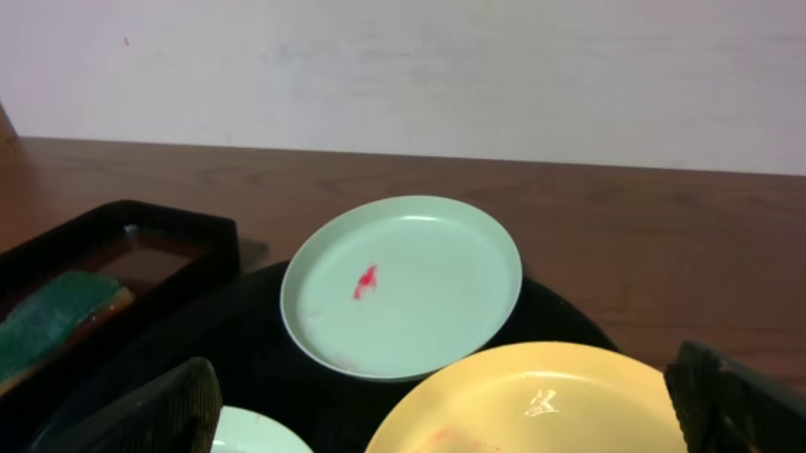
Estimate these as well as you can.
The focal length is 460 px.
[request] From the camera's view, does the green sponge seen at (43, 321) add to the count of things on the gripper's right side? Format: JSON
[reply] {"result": "no"}
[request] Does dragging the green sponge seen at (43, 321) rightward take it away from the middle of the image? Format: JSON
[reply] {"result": "no"}
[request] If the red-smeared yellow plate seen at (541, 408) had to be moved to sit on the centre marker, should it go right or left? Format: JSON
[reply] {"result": "left"}
